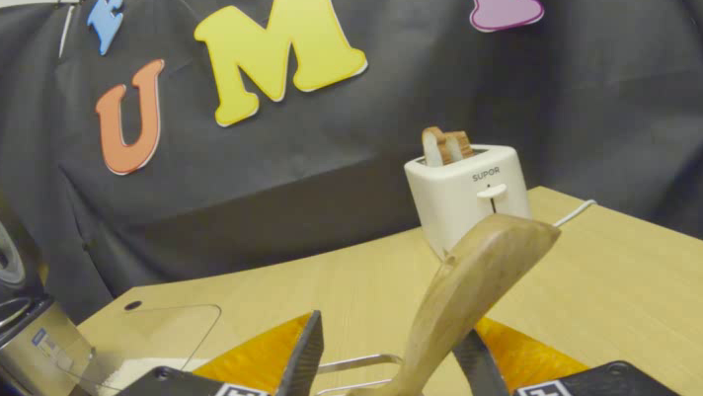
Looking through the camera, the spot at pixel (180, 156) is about 69.5 centimeters away.
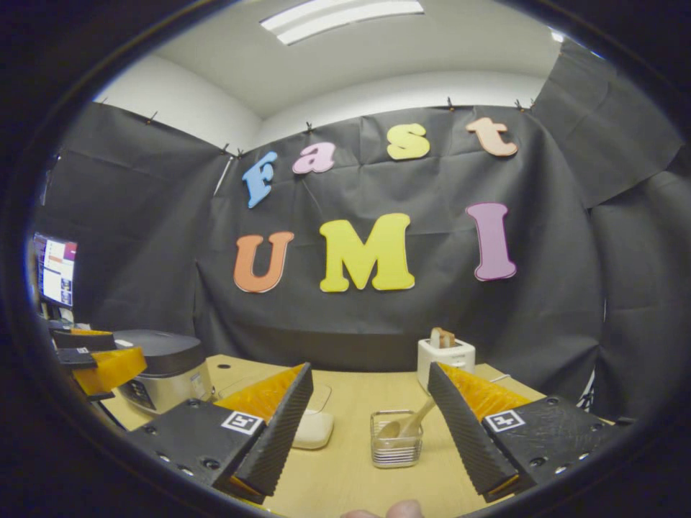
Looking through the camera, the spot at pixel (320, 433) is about 31.3 centimeters away.
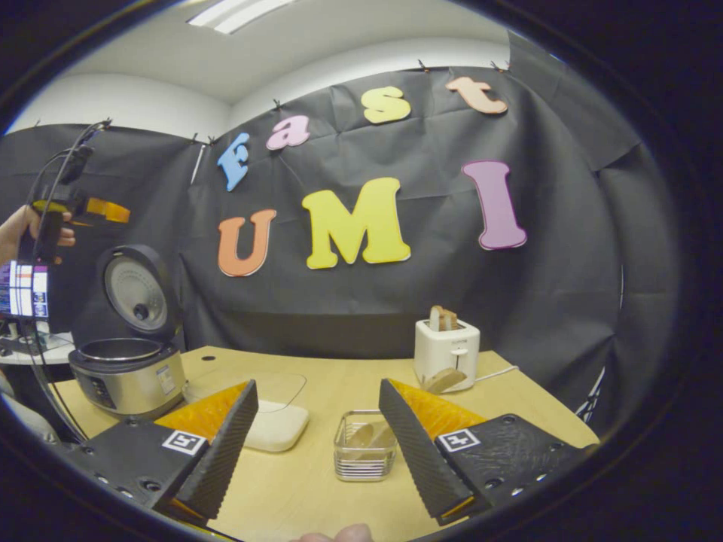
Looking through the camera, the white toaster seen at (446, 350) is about 48.0 centimeters away.
